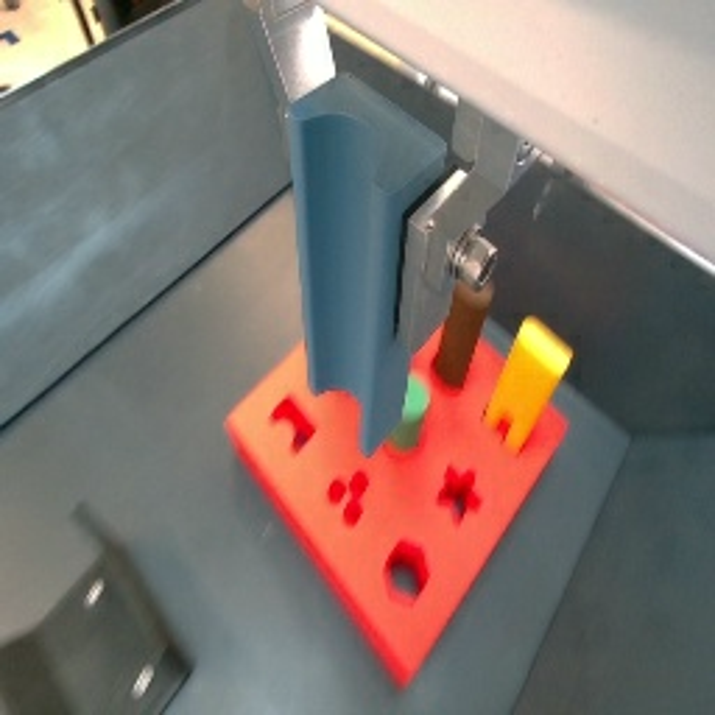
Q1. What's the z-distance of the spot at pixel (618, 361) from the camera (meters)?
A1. 0.438m, roughly.

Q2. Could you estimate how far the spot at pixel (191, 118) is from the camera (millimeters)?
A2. Close to 551mm.

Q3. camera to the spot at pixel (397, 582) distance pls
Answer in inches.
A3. Around 15.4in.

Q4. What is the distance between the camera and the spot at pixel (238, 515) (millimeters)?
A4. About 419mm from the camera.

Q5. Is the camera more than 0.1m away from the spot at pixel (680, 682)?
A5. yes

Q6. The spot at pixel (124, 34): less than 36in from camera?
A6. yes

